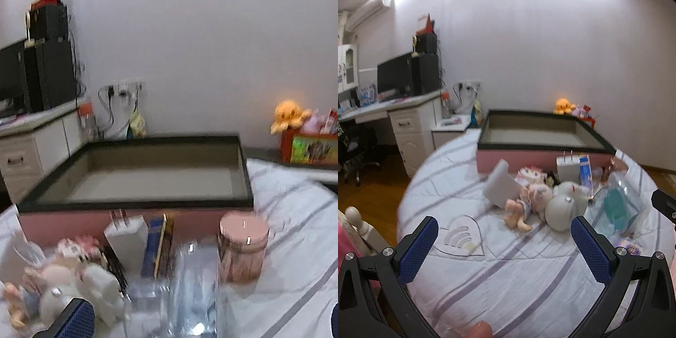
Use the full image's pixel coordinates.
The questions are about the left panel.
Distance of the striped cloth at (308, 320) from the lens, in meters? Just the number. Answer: 0.182
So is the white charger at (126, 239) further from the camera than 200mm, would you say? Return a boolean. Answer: true
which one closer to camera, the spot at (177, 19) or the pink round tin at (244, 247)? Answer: pink round tin at (244, 247)
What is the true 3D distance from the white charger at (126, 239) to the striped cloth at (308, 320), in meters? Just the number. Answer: 0.179
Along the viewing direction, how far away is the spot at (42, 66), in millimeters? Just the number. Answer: 1286
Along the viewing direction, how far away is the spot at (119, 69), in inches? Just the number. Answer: 60.4
